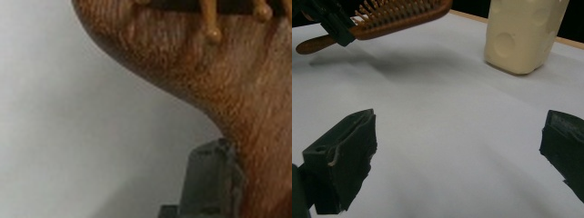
Prompt: Identify the one closer to the camera: pixel column 217, row 178 or pixel column 124, row 165.
Response: Pixel column 217, row 178

Prompt: From this vantage point, how far off is pixel column 120, row 206? No need to be exact.
Response: 150 mm

Prompt: Tell me the distance from the viewpoint to pixel column 120, row 145. No need to be exact.
Response: 158 mm

Prompt: What's the distance from my viewpoint to pixel column 25, row 171? No need to be exact.
Response: 158 mm

Prompt: What's the straight distance from pixel column 154, row 204 over to pixel column 217, row 178? No need to be exact.
Response: 72 mm

Prompt: Is pixel column 154, row 204 nearer than 80 mm to the camera or not? Return a boolean.
Response: False

Prompt: distance camera pixel column 9, row 186
No need to be exact.
Response: 156 mm

